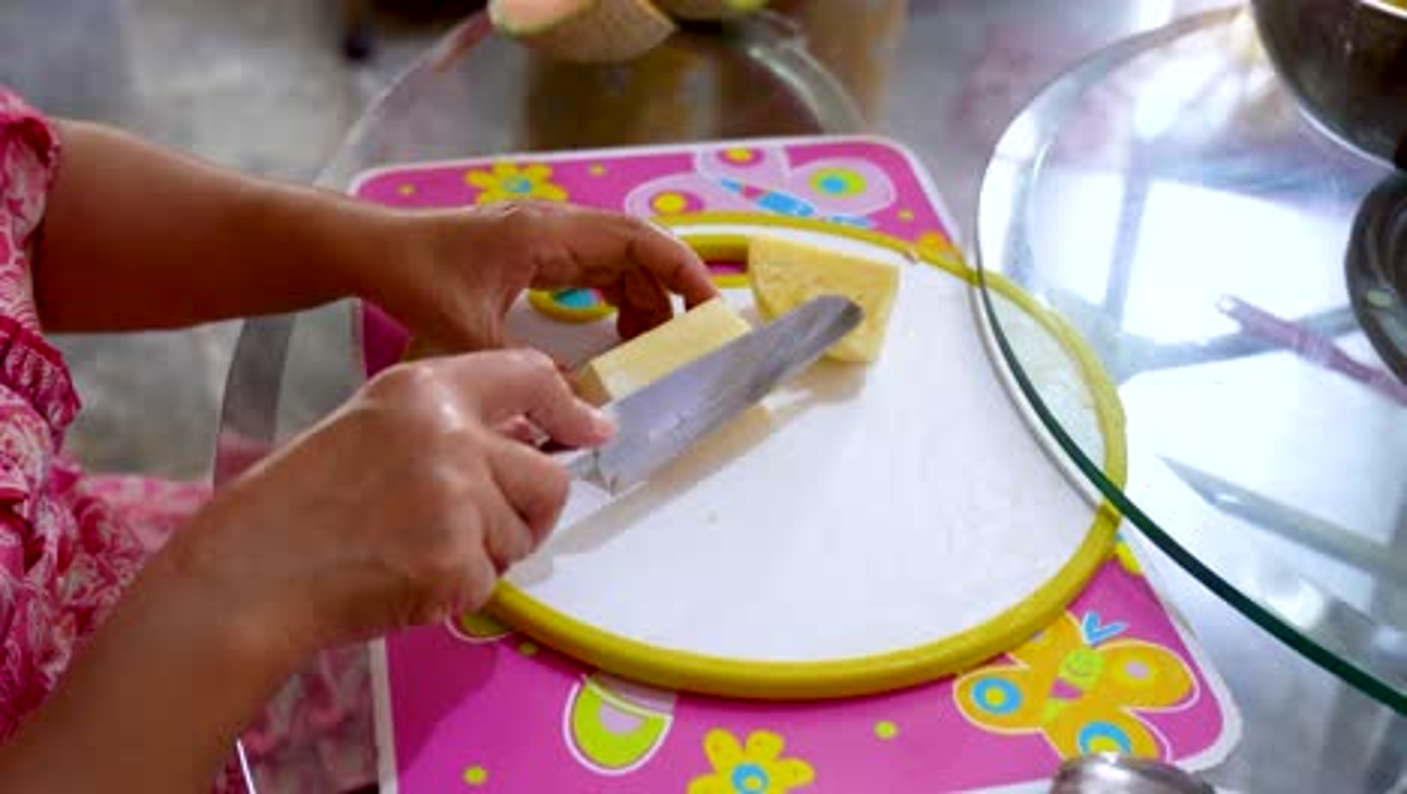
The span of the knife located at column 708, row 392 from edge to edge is 1.2 in.
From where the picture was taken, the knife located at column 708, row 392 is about 39.2 in away.
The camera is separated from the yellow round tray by 35.8 in.
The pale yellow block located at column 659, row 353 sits 39.3 in from the camera.
